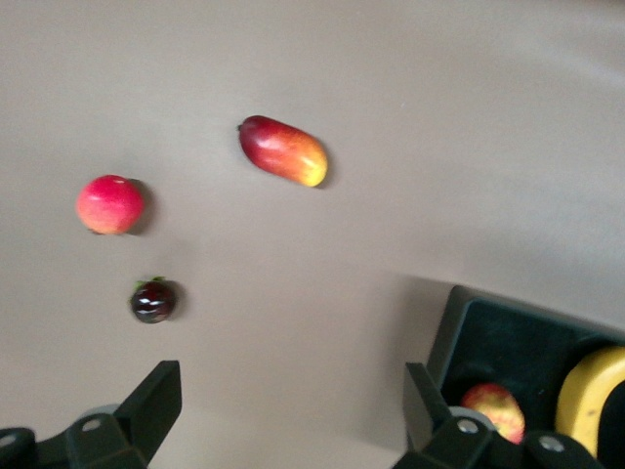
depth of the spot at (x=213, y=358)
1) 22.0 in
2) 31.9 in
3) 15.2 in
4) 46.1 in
1) 22.0 in

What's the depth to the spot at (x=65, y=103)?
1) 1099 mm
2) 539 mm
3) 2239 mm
2) 539 mm

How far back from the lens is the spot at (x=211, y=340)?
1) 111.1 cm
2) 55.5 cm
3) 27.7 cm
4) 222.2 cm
2) 55.5 cm

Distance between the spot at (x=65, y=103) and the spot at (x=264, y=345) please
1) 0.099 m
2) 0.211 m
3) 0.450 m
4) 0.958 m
3) 0.450 m

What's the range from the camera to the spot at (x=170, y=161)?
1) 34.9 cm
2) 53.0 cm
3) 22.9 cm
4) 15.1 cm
2) 53.0 cm

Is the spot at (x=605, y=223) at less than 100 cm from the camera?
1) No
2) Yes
2) Yes

